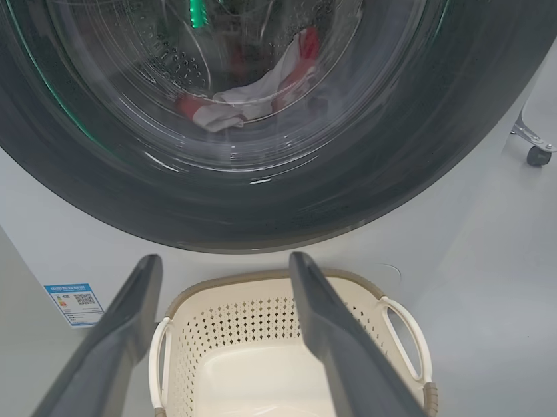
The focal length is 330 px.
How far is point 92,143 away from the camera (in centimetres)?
26.5

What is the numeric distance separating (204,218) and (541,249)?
71.6cm

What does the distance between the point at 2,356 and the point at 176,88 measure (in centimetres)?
48.8

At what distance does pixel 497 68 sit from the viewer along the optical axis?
270mm

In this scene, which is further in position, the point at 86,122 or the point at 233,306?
the point at 233,306

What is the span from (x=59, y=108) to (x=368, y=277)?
422 mm

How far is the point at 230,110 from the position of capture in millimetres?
390

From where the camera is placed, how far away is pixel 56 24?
228mm

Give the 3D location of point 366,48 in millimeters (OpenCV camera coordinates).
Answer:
(78, -145, 310)

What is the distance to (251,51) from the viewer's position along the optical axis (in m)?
0.365

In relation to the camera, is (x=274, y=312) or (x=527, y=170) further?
(x=527, y=170)

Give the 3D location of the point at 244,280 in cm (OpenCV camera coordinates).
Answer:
(-4.4, 9.4, 42.2)

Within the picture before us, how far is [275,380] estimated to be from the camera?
0.454 m

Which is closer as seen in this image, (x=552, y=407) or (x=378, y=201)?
(x=378, y=201)

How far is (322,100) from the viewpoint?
1.140 feet

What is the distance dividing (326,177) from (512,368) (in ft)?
1.397

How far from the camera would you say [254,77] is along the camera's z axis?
1.270 feet

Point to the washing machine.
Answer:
(13,238)

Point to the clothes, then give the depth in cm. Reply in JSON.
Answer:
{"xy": [254, 98], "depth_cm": 40.5}
